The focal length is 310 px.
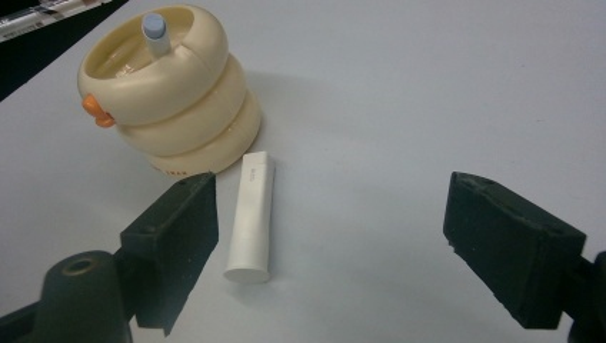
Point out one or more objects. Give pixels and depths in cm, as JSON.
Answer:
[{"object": "white cap", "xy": [252, 215], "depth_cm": 19.3}, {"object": "desk", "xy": [429, 86], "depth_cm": 24.5}]

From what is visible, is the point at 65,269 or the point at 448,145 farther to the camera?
the point at 448,145

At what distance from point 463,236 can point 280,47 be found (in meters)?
0.291

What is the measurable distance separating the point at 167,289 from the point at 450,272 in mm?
151

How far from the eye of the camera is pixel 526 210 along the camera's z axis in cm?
7.0

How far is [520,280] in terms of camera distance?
0.068m

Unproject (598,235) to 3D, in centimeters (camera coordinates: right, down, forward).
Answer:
(15.3, 3.3, 15.9)

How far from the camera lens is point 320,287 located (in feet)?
0.589

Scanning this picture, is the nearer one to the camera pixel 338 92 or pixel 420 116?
pixel 420 116

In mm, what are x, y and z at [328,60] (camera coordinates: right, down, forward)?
(25, -106, 295)

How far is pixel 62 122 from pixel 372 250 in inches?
14.72

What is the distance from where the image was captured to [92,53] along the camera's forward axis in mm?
208

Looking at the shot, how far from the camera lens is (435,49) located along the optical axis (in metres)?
0.267

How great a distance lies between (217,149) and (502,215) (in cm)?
18.9

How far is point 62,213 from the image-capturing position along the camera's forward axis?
0.881 feet

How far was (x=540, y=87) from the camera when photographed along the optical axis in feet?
0.714

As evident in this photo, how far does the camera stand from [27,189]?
0.299 m

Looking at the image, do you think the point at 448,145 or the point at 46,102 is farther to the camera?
the point at 46,102
